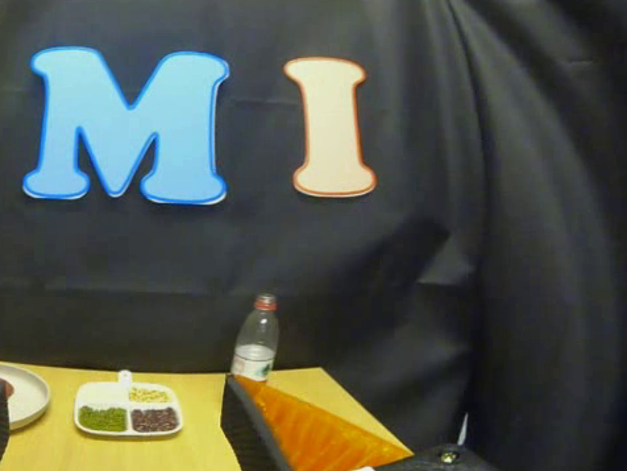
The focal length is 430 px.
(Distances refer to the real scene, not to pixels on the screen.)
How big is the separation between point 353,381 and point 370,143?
54.0cm

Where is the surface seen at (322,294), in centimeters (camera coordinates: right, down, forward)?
(2.1, 12.5, 80.9)

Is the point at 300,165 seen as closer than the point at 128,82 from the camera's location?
No

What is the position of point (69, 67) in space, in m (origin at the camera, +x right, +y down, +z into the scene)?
(-0.391, -0.333, 0.582)

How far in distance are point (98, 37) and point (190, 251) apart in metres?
0.465

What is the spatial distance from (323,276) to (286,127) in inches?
12.35

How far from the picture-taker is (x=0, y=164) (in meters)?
0.549

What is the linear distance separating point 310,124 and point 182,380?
1.870ft

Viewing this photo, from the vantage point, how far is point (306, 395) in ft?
2.361

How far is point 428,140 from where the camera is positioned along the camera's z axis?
0.873 meters

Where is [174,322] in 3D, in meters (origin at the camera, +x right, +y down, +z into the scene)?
(-0.235, 0.176, 0.705)

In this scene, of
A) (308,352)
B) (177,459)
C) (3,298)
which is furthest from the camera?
(308,352)

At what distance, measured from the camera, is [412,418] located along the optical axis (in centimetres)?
89.0

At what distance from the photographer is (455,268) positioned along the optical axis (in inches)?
34.22

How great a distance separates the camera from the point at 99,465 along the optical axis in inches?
16.22

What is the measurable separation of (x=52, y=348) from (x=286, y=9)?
86.4 cm

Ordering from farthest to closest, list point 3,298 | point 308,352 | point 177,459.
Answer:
1. point 308,352
2. point 3,298
3. point 177,459

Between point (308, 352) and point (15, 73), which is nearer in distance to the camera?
point (15, 73)

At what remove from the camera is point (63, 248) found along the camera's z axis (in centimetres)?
61.3

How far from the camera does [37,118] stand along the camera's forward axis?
0.569 meters

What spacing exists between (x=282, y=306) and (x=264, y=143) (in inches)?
13.17

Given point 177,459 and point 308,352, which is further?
point 308,352

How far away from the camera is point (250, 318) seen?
612mm
